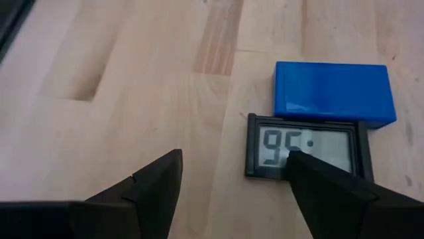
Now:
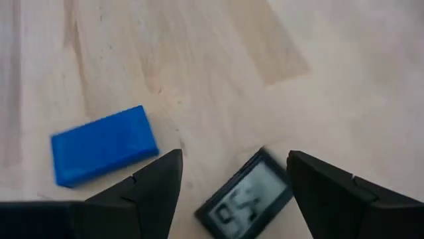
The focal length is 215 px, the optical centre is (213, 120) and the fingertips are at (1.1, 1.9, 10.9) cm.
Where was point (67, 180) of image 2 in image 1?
[288, 113]
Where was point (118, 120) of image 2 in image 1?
[355, 73]
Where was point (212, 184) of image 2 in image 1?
out of view
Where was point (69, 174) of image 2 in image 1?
[291, 107]
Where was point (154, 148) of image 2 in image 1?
[393, 119]
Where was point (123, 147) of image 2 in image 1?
[357, 103]
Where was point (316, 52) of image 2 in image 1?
out of view
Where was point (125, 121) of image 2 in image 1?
[363, 76]
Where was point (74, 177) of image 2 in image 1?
[297, 113]
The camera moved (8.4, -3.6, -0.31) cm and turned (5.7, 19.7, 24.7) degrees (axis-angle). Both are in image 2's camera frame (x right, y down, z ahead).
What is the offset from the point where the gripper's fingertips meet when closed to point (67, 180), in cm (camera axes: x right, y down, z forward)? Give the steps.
Same point in image 1: (288, 113)
Lens distortion: small
With the camera's turn undone = (288, 113) rotated by (-5.7, -19.7, -24.7) degrees = (209, 120)
Disparity in x = 209 - 67 = 142 px
Pixels from centre = 209 - 213 = -4 px
Depth = (focal length · move right - pixels from centre · move ahead) / disparity = (215 · 8.4 - (-4) · (-0.31)) / 142 = (1806 - 1.24) / 142 = 1804.76 / 142 = 12.7 cm
Right of the camera = (x - centre x) · depth / focal length = (67 - 213) · 12.7 / 215 = -8.6 cm
Down from the camera = (y - centre y) · depth / focal length = (180 - 120) · 12.7 / 215 = 3.5 cm
Offset = (right, down, depth) - fingertips = (-8.6, 3.5, 12.7) - (1.1, 1.9, 10.9) = (-9.7, 1.6, 1.8) cm
Between the fingers? no
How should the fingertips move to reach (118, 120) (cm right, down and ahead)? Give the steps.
Same point in image 1: (355, 73)
Lens distortion: small
With the camera's turn undone = (355, 73) rotated by (-5.7, -19.7, -24.7) degrees = (243, 67)
Disparity in x = 243 - 118 = 125 px
Pixels from centre = 243 - 213 = 30 px
Depth = (focal length · move right - pixels from centre · move ahead) / disparity = (215 · 8.4 - 30 · (-0.31)) / 125 = (1806 - (-9.3)) / 125 = 1815.3 / 125 = 14.5 cm
Right of the camera = (x - centre x) · depth / focal length = (118 - 213) · 14.5 / 215 = -6.4 cm
Down from the camera = (y - centre y) · depth / focal length = (120 - 120) · 14.5 / 215 = 0.0 cm
Offset = (right, down, depth) - fingertips = (-6.4, 0.0, 14.5) - (1.1, 1.9, 10.9) = (-7.5, -1.9, 3.6) cm
Between the fingers? no
